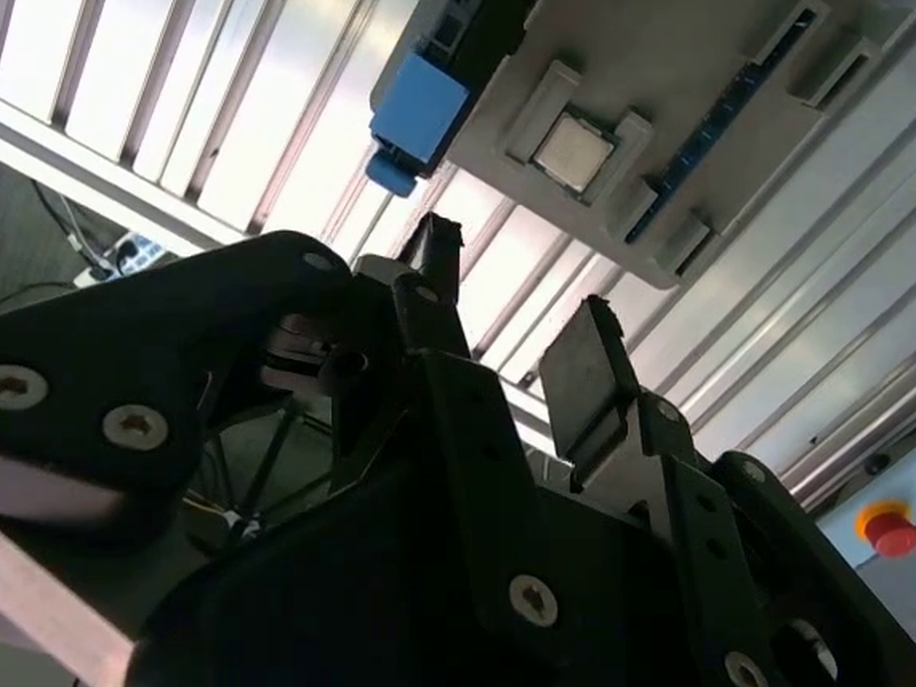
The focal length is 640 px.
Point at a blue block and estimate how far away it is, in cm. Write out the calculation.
Location: (413, 117)
Edges: (397, 148), (439, 71)
Span in pixels = √((439 - 397)² + (148 - 71)²) = 88 px
Real span ≈ 2.6 cm
Depth = focal length × real span / span in pixels = 640 × 2.6 / 88 = 18.9 cm
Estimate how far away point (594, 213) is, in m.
0.360
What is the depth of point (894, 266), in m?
0.381
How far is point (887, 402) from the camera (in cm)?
42.9
